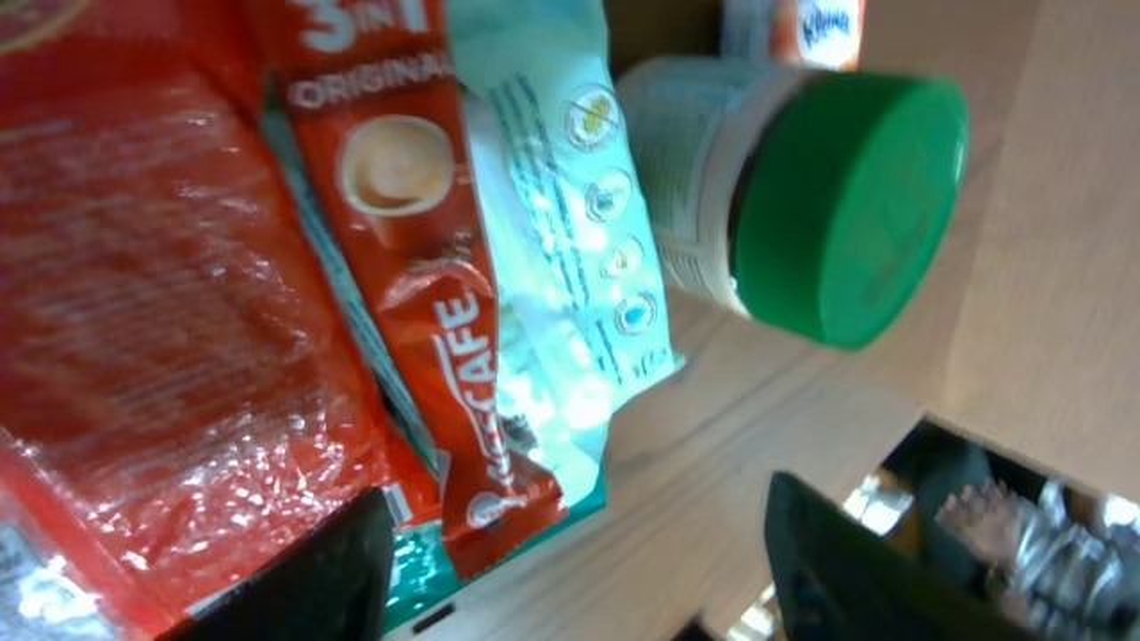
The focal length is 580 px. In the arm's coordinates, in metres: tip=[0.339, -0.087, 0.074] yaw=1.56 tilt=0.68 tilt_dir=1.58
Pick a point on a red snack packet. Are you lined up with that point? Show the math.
Red snack packet: pixel (358, 61)
Where the gripper would land if lowered straight down: (452, 428)
Gap right in the picture: about -0.011 m
Gap up in the picture: about 0.071 m
Picture right, in the arm's axes = (cos(yaw), sin(yaw)) = (cos(1.56), sin(1.56)) = (0.011, 1.000)
Picture up, in the arm's axes = (-sin(yaw), cos(yaw)) = (-1.000, 0.011)
Move = gap right * picture right + gap up * picture up = -0.011 * (0.011, 1.000) + 0.071 * (-1.000, 0.011) = (-0.071, -0.010) m
Target = tip + move = (0.339, -0.087) + (-0.071, -0.010) = (0.268, -0.097) m
Length of the move = sqrt((-0.071)^2 + (-0.010)^2) = 0.072 m
Lined up (within 0.02 m)? 0.072 >= 0.02, so no
